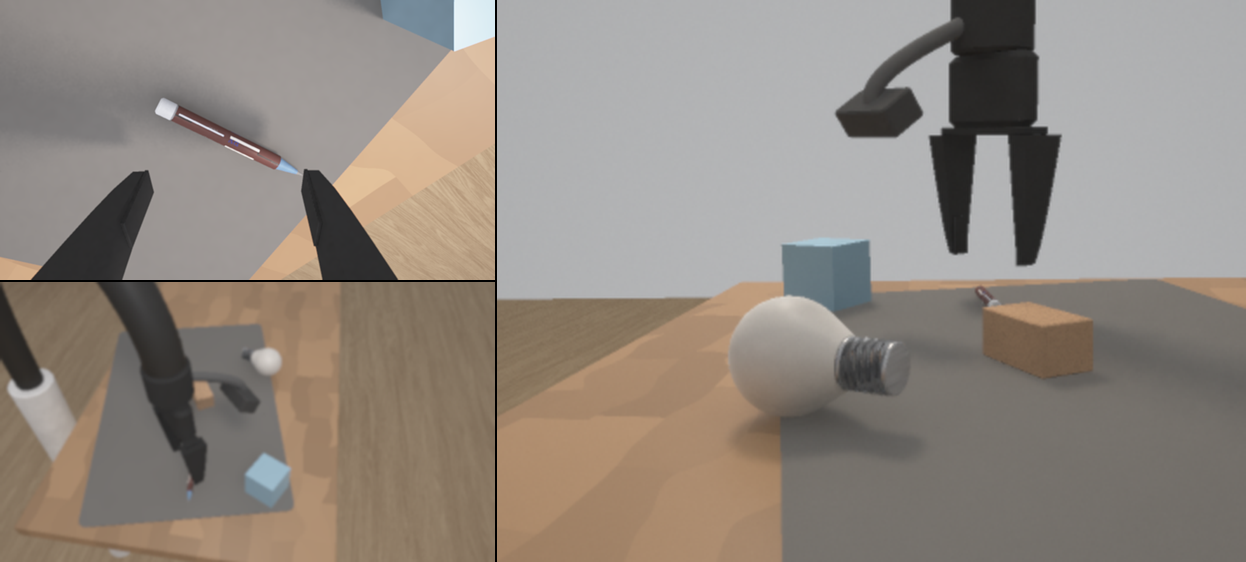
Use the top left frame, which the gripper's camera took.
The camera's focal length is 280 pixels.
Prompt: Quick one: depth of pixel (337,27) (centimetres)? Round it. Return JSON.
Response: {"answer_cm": 14}

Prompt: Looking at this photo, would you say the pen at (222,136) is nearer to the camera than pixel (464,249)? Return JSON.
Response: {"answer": true}

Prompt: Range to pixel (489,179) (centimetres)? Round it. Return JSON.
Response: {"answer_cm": 124}

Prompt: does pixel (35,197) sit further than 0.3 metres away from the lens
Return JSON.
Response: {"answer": false}

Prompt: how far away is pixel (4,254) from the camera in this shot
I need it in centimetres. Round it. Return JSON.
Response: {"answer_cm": 22}

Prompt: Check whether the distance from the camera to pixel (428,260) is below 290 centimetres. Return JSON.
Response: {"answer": true}

